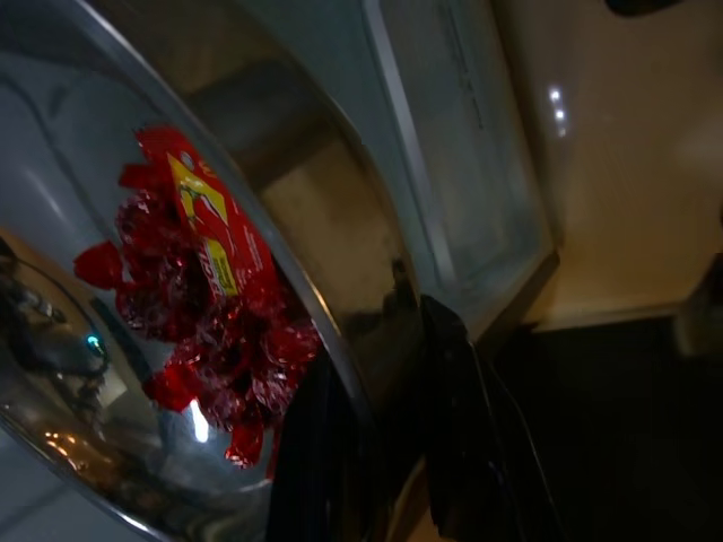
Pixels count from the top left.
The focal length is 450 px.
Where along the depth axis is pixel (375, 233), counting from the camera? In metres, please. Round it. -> The camera is 0.07 metres from pixel (375, 233).
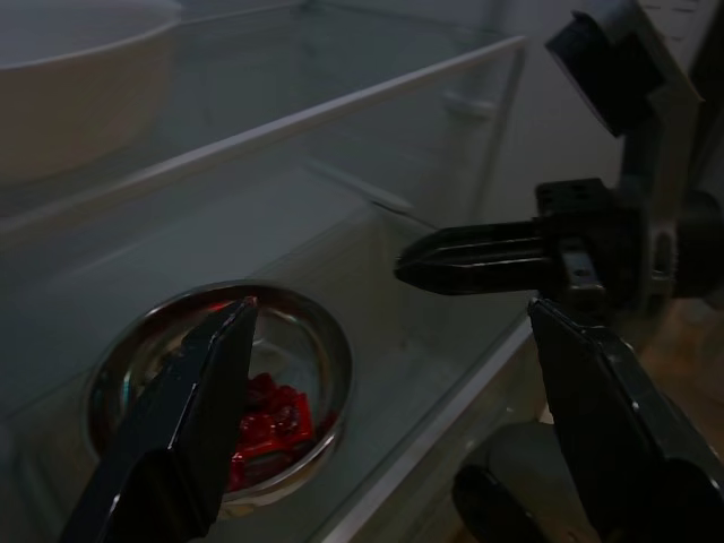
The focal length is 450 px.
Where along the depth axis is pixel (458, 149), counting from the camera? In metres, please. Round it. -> The camera is 0.44 metres from pixel (458, 149).
